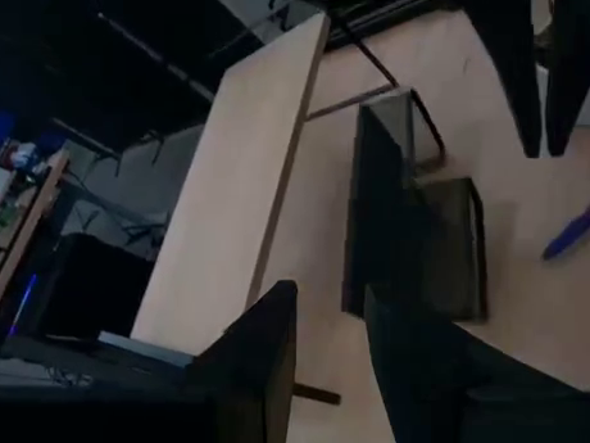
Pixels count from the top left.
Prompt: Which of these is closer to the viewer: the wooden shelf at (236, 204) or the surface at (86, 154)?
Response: wooden shelf at (236, 204)

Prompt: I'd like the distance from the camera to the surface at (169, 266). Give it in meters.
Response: 0.48

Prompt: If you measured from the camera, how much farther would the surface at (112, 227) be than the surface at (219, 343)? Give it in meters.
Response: 2.66

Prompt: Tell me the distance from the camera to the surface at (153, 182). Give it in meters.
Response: 3.07

